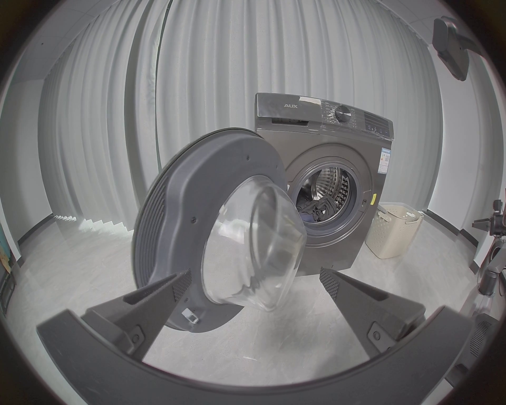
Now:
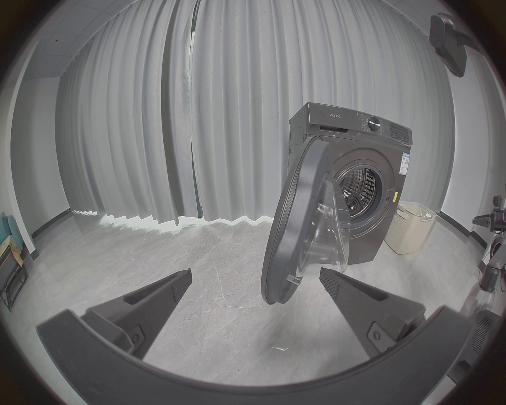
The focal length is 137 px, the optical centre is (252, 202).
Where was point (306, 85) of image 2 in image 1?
[275, 79]
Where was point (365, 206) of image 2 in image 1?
[339, 210]
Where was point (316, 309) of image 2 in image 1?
[280, 324]
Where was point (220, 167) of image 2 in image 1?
hidden
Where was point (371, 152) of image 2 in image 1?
[340, 148]
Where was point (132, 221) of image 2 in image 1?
[108, 226]
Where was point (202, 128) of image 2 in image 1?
[167, 129]
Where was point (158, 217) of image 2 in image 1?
[126, 223]
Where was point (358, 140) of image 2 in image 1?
[322, 134]
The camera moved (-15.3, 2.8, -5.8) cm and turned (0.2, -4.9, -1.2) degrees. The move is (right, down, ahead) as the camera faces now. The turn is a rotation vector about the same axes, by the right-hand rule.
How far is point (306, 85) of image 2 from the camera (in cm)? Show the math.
Match in image 1: (275, 79)
Lens distortion: too large to triangulate
Depth by eye ≈ 74.8 cm
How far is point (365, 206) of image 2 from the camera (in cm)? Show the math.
Match in image 1: (339, 210)
Lens distortion: too large to triangulate
Depth by eye ≈ 63.3 cm
